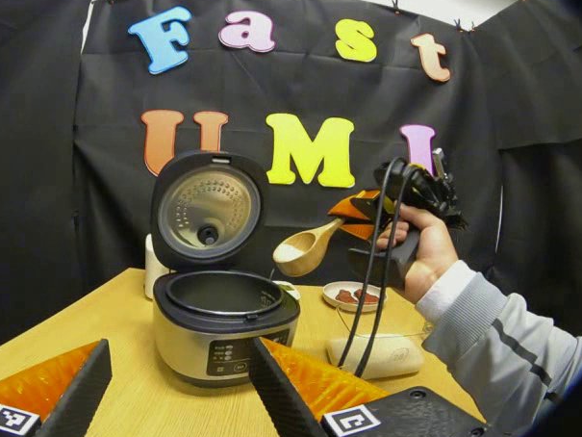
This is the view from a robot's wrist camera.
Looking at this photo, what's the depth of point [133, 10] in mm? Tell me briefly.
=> Roughly 893 millimetres.
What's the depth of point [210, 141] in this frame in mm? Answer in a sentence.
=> I'd say 1045 millimetres.
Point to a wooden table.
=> [157, 421]
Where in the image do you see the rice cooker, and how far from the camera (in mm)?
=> [225, 324], 379 millimetres
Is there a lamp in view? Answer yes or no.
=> No
